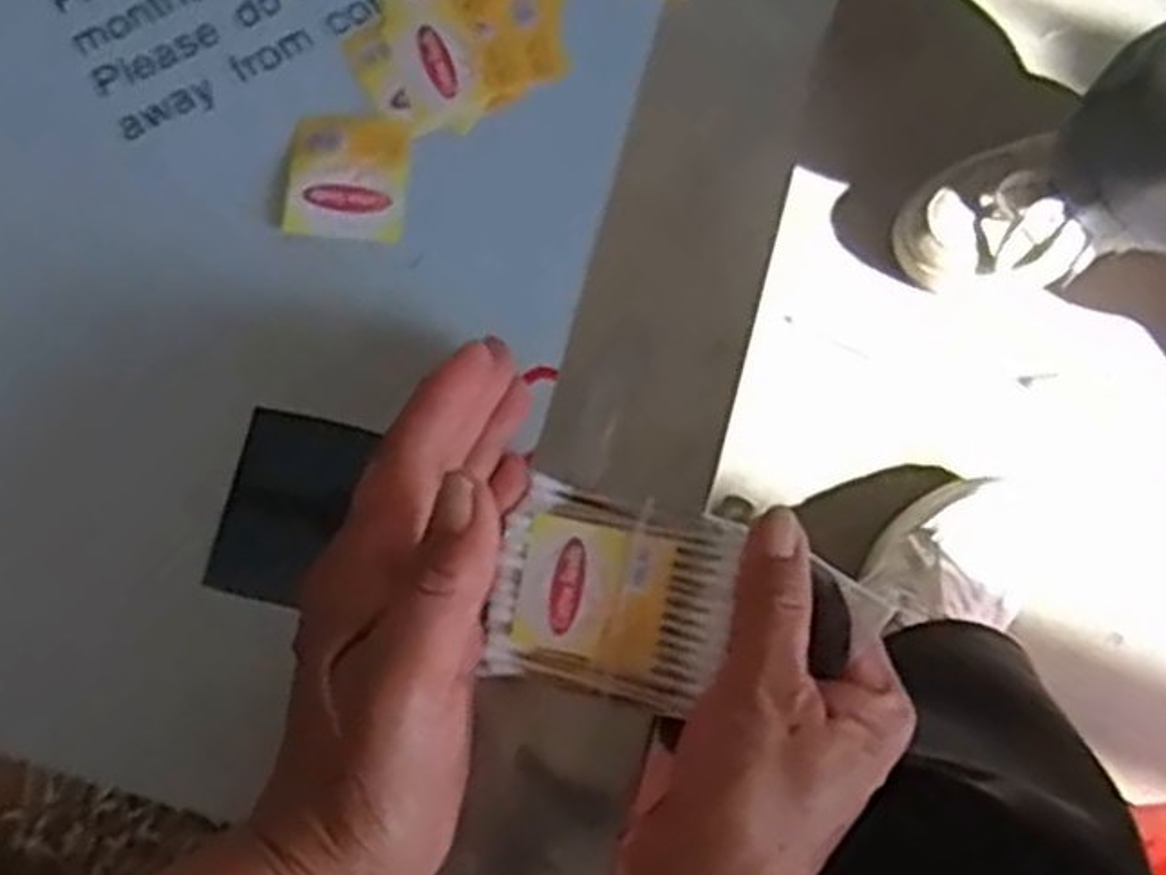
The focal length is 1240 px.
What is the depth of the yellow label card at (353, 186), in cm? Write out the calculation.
Opposite edges: (282, 178), (409, 178)
True size ~ 4.2 cm
Size in pixels = 409 - 282 = 127 px
Depth = focal length * true size / size in pixels = 1240 * 4.2 / 127 = 41.0 cm
